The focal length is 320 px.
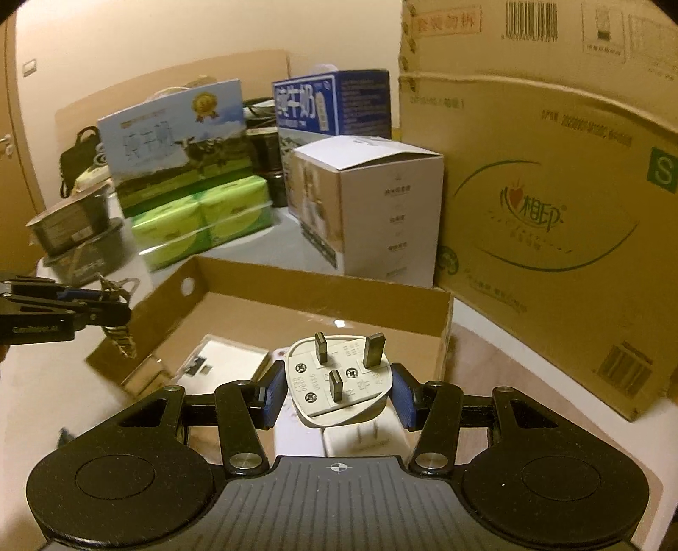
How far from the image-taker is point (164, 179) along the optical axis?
0.491 metres

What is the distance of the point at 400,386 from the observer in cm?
11.4

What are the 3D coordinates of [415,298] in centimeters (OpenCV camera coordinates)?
(7.8, 0.5, 32.0)

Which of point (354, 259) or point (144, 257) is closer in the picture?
point (354, 259)

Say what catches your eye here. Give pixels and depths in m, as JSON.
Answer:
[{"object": "white three-pin plug adapter", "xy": [339, 382], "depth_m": 0.115}, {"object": "flat white card", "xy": [229, 358], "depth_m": 0.333}]

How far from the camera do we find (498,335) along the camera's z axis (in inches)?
13.30

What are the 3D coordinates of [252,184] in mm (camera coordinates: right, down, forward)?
(-161, -200, 544)

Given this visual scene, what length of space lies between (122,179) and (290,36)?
5.090 ft

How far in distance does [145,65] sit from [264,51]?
0.669 meters

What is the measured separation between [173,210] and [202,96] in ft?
0.708

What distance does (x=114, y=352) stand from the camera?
28.8 centimetres

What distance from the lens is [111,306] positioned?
7.11 inches

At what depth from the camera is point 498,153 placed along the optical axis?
0.846 feet

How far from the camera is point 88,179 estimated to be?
829mm

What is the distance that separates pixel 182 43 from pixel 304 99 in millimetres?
1457

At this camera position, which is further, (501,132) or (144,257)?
(144,257)

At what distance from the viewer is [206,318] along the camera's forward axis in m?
0.391

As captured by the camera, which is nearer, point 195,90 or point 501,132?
point 501,132
